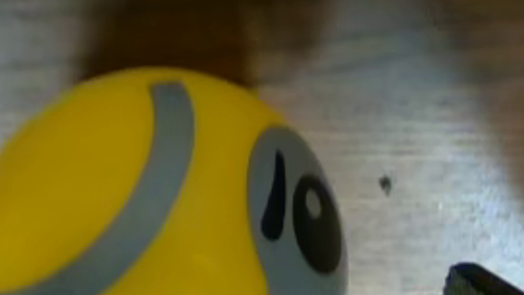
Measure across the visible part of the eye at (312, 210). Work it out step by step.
Physical span ≈ 1.3 cm
Edge pixels: (304, 177), (328, 272)
Span in pixels = √((328 − 304)² + (272 − 177)²) = 98 px
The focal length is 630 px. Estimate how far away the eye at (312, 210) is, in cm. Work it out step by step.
Depth = focal length × physical span ÷ span in pixels = 630 × 1.3 ÷ 98 = 8.4 cm
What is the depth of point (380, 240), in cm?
13.7
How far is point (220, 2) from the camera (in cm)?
10.7
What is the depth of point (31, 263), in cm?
7.4
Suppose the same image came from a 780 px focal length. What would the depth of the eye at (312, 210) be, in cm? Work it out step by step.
Depth = focal length × physical span ÷ span in pixels = 780 × 1.3 ÷ 98 = 10.3 cm
